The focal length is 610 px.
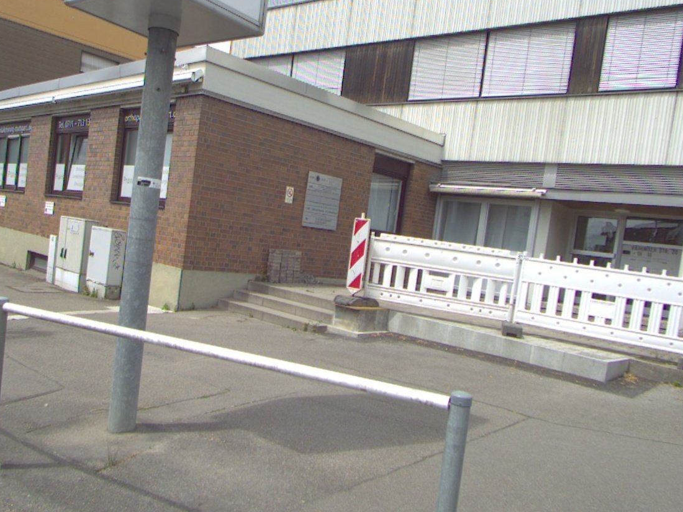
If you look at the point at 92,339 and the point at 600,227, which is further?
the point at 600,227

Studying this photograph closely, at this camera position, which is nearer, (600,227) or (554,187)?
(554,187)

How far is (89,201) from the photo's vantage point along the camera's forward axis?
40.6ft

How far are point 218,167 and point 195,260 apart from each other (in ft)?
5.16

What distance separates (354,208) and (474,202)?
11.1 ft

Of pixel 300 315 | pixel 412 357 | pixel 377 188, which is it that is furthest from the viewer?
pixel 377 188

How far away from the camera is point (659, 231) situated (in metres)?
21.3

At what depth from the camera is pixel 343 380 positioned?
6.44m

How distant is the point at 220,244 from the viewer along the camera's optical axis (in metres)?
10.6

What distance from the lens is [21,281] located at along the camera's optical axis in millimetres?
12524

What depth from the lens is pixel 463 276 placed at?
9204 mm

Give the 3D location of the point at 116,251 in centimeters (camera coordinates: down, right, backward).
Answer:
(-8, -416, -1094)

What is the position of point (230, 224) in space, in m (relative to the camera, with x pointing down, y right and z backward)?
(-0.53, -1.96, -10.68)

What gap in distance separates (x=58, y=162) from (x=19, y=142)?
2369 mm

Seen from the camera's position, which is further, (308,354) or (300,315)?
(300,315)

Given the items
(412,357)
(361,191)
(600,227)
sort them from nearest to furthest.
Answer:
1. (412,357)
2. (361,191)
3. (600,227)

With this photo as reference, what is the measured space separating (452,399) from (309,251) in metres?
6.64

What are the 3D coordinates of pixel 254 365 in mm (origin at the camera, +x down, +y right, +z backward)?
(1162, -968, -6670)

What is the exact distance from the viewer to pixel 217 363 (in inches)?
259

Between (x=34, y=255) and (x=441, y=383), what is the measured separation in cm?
1165

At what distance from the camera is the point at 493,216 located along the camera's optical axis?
15106mm

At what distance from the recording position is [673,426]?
6063mm

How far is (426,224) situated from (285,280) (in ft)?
16.3
